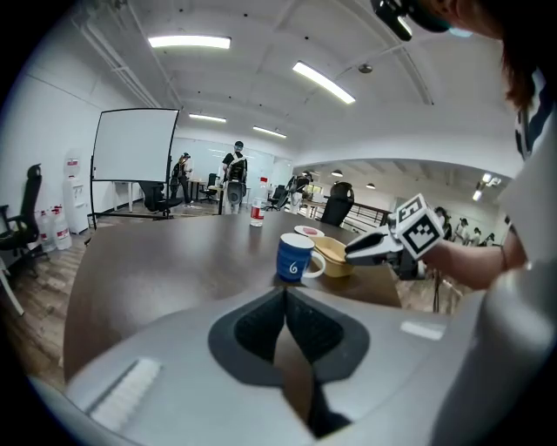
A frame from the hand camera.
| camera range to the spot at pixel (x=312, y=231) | 2.2 feet |
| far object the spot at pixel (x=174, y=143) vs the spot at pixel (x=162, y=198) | the spot at pixel (x=174, y=143) |
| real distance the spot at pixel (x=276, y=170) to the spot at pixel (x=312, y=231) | 17.8 feet |
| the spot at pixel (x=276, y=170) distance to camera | 18.2 feet |
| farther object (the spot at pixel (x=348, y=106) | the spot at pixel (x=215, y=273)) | the spot at pixel (x=348, y=106) |
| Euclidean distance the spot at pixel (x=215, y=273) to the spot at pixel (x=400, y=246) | 1.2 feet |
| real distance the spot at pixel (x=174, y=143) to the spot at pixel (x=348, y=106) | 19.3 feet |
